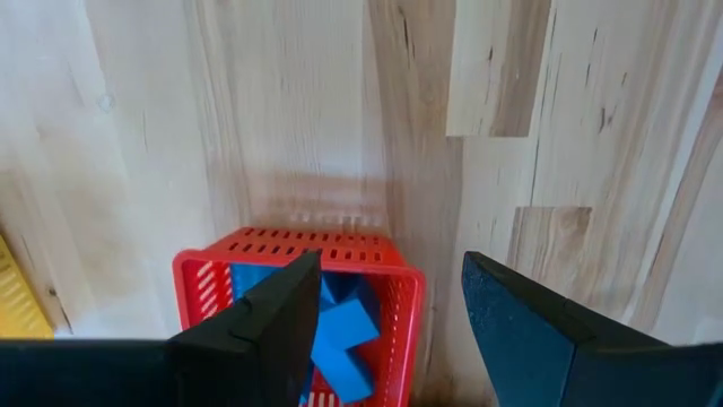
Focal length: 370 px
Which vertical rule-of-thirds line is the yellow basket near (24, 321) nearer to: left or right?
left

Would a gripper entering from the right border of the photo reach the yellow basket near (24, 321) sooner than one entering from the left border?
no

